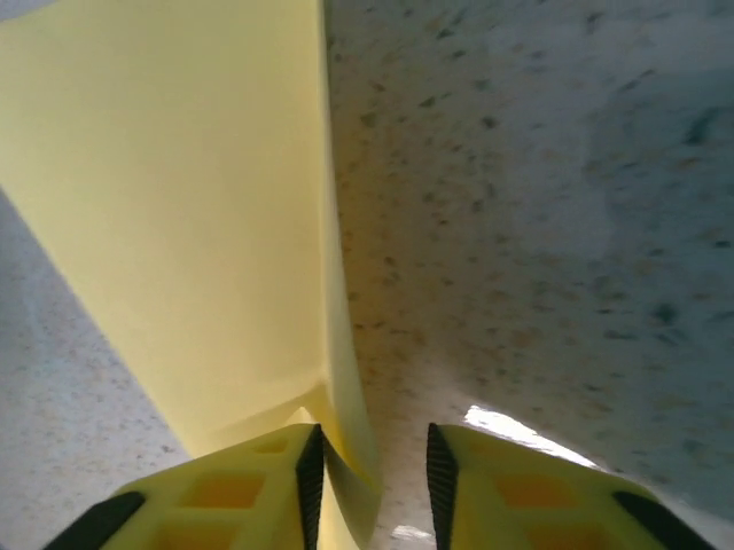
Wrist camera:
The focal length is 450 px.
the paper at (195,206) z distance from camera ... 0.137 m
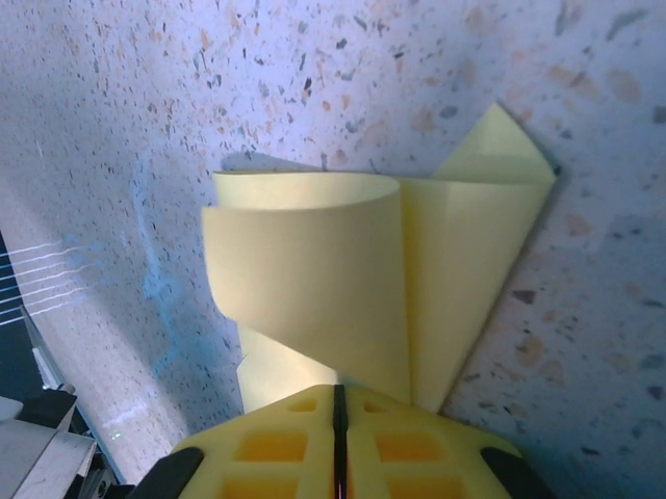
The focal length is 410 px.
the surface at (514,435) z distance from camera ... 0.065 m
